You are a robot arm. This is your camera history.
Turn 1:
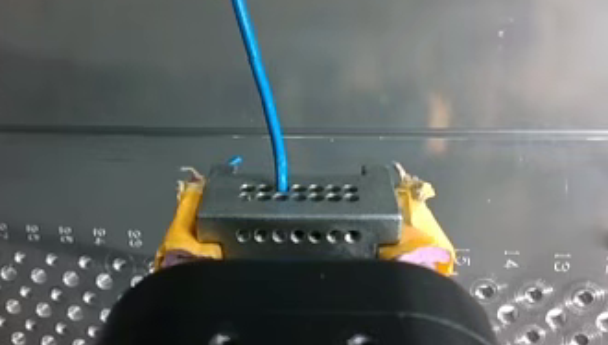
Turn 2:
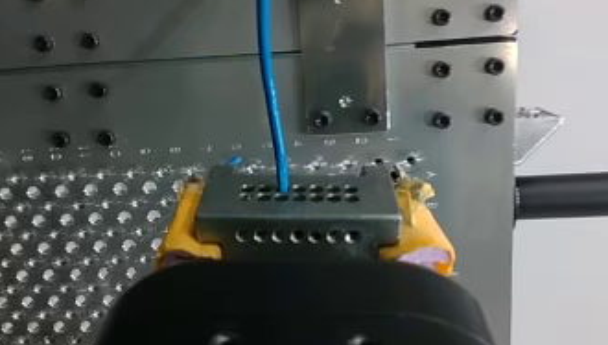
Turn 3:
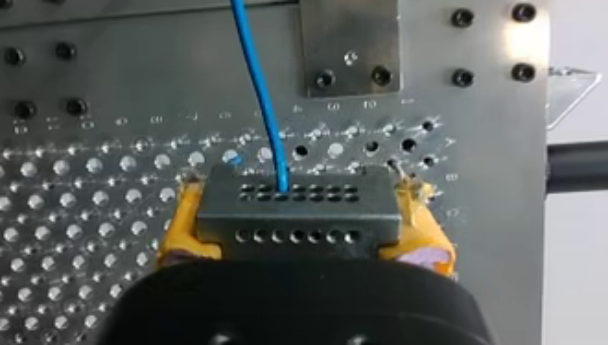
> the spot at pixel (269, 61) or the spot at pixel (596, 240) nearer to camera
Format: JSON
{"result": "spot at pixel (269, 61)"}
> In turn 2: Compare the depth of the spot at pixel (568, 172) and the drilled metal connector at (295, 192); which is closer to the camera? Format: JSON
{"result": "drilled metal connector at (295, 192)"}
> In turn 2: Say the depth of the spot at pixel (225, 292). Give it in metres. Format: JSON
{"result_m": 0.08}
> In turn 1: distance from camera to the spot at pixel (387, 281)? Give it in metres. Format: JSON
{"result_m": 0.08}
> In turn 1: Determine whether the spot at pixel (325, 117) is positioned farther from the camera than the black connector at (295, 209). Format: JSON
{"result": true}
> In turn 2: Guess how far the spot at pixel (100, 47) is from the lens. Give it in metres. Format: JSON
{"result_m": 0.35}
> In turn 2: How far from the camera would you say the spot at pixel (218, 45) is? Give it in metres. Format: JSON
{"result_m": 0.34}
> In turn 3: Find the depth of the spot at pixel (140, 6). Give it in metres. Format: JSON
{"result_m": 0.30}
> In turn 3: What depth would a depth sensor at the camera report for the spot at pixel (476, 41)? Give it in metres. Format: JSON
{"result_m": 0.31}
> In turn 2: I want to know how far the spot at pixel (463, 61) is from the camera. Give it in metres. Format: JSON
{"result_m": 0.35}
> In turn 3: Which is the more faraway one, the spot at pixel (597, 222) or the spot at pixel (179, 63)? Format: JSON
{"result": "spot at pixel (597, 222)"}
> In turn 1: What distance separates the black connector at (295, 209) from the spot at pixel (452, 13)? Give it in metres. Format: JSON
{"result_m": 0.14}
